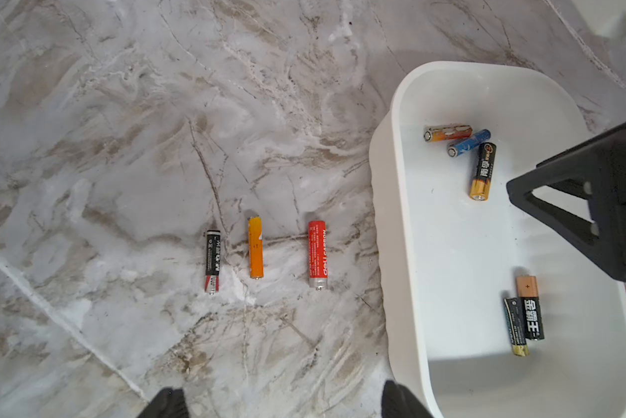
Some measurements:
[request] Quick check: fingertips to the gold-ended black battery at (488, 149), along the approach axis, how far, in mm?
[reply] 227 mm or so.
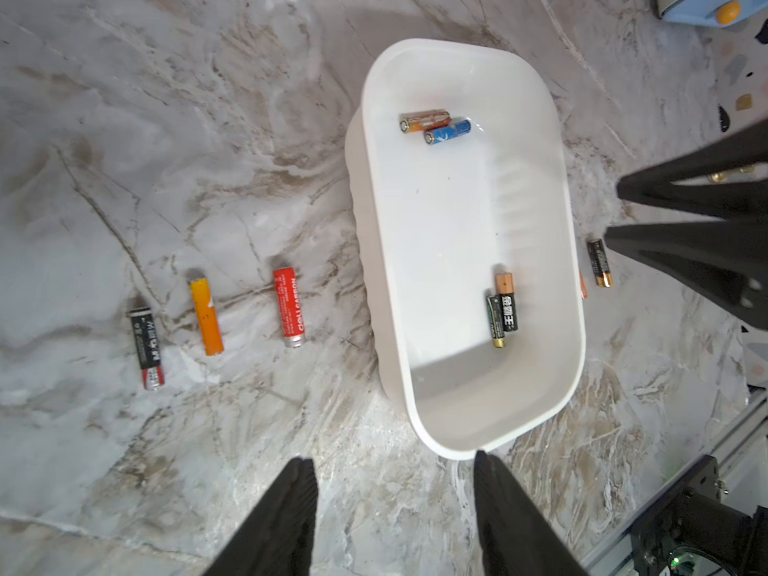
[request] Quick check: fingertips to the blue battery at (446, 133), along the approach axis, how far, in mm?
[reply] 245 mm or so.
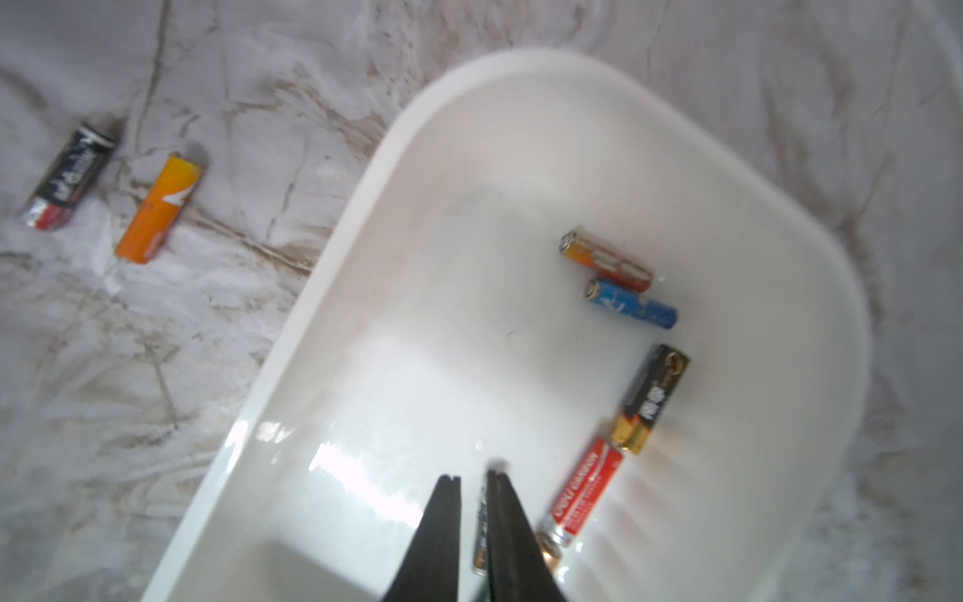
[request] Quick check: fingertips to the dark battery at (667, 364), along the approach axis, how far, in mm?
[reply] 65 mm or so.
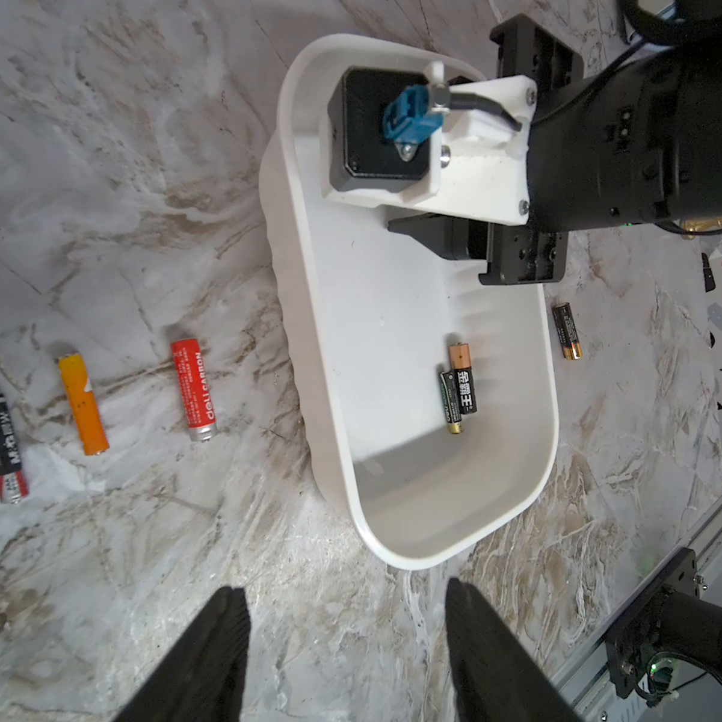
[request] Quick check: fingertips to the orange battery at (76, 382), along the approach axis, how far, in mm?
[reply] 98 mm or so.
